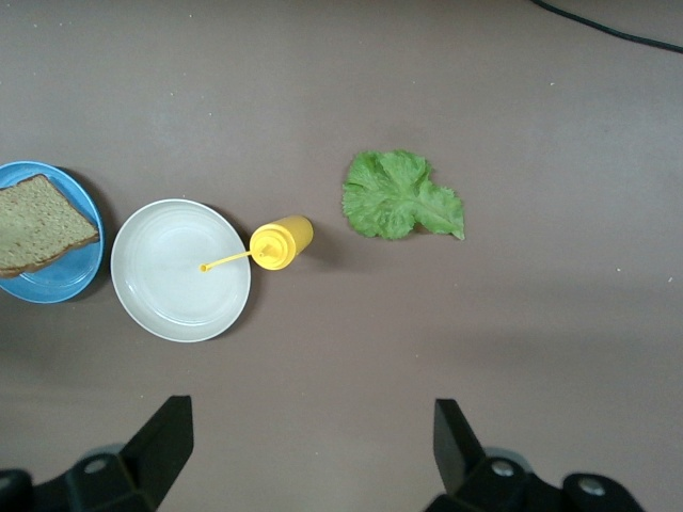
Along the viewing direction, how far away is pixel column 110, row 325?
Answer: It's 609 mm away.
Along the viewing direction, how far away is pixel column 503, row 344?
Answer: It's 557 mm away.
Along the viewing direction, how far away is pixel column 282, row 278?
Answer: It's 571 mm away.
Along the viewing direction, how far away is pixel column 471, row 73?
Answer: It's 504 mm away.
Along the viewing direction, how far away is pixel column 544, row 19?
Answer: It's 487 mm away.
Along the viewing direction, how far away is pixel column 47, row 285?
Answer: It's 593 mm away.
